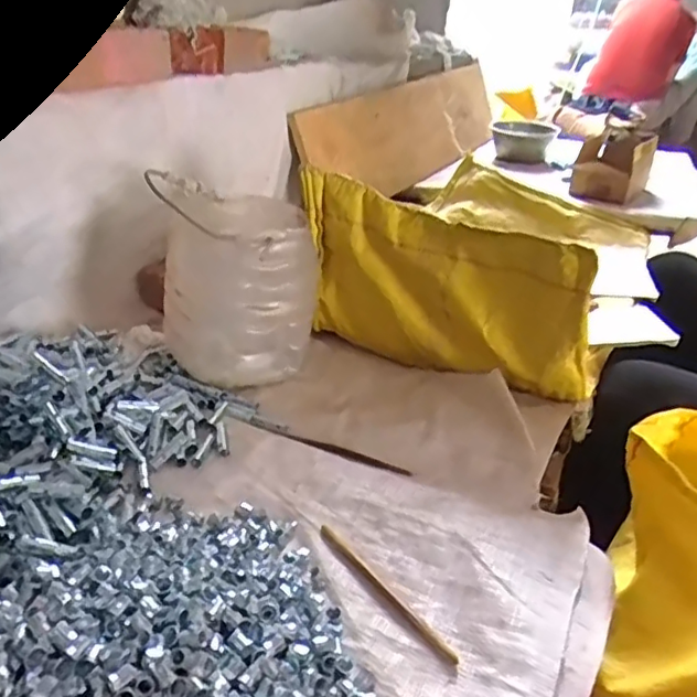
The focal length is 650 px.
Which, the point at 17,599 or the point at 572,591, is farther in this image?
the point at 572,591

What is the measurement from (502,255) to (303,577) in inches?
13.75

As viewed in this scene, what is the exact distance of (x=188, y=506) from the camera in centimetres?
51.7

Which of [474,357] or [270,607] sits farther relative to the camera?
[474,357]

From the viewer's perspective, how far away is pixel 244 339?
2.153 ft

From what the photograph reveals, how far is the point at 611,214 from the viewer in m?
1.114

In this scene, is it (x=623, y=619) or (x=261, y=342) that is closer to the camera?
(x=623, y=619)

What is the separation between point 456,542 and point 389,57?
3.003ft

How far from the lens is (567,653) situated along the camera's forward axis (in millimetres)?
422

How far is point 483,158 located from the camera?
130.2cm

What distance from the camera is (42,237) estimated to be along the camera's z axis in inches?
26.02

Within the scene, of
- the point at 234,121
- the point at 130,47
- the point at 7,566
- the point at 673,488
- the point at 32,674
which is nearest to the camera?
the point at 32,674

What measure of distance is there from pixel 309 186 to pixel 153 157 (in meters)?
0.196

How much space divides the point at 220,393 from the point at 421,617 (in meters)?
0.314

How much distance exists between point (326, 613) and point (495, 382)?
325 millimetres

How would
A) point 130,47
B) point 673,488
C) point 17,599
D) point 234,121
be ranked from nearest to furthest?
1. point 17,599
2. point 673,488
3. point 130,47
4. point 234,121

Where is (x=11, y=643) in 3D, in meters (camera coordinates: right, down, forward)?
(-0.175, 0.153, 0.336)

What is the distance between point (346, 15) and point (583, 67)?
1.183m

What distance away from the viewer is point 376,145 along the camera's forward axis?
1.033 metres

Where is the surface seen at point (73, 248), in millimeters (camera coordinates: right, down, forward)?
(-296, -108, 697)

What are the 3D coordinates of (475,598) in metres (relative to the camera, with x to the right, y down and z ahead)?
(0.089, 0.174, 0.451)

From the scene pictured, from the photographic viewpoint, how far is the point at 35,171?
62.1 centimetres

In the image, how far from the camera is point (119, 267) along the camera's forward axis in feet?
2.685
